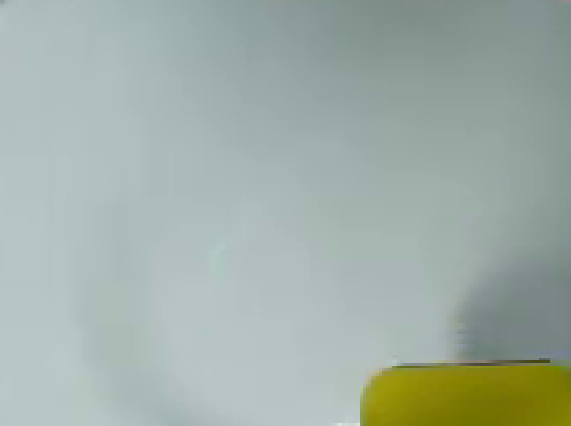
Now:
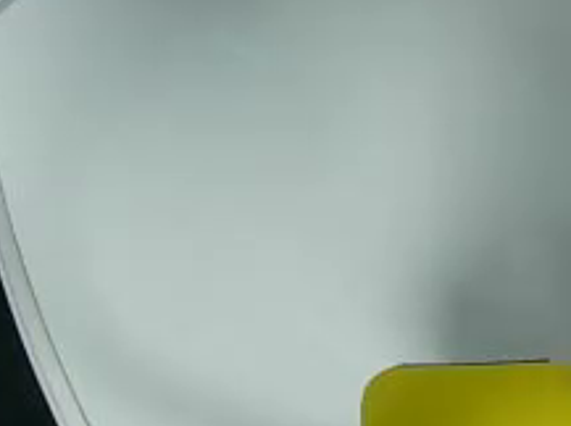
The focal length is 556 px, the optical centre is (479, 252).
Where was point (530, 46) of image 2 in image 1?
[304, 200]
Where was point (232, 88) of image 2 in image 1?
[72, 188]
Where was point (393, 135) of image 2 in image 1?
[169, 271]
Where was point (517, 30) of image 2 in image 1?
[297, 179]
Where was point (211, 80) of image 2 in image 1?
[61, 175]
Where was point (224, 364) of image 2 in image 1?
[43, 422]
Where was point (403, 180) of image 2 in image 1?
[169, 316]
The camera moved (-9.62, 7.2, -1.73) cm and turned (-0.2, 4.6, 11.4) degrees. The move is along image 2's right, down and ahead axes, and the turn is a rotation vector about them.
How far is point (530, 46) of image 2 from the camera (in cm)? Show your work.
Same point in image 1: (304, 200)
Lens distortion: too large to triangulate
Estimated depth: about 19.6 cm
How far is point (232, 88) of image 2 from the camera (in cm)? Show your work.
Same point in image 1: (72, 188)
Lens distortion: too large to triangulate
Estimated depth: about 19.3 cm
